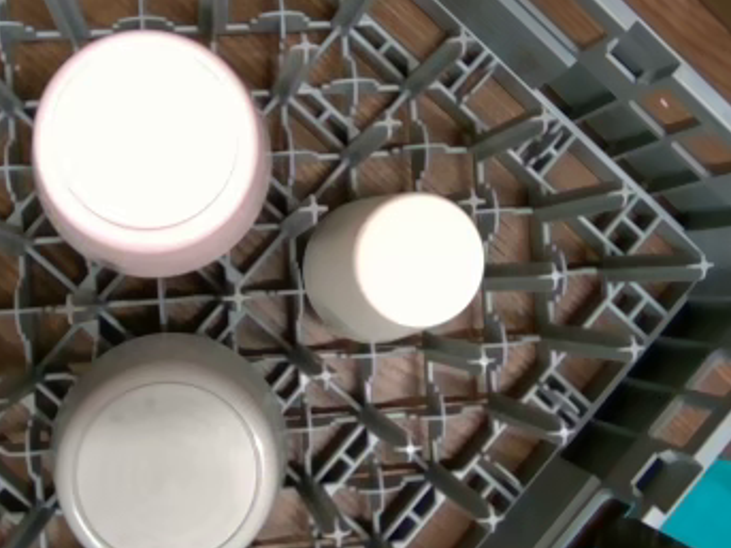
From the camera's perspective, if the gripper moves sideways to knock the white cup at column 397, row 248 aside, is the gripper side closest to the white cup its left or right?

Right.

If this picture were projected onto a translucent screen, which side would the pink bowl at column 150, row 129 be on for someone watching from behind it: right or left?

Right.

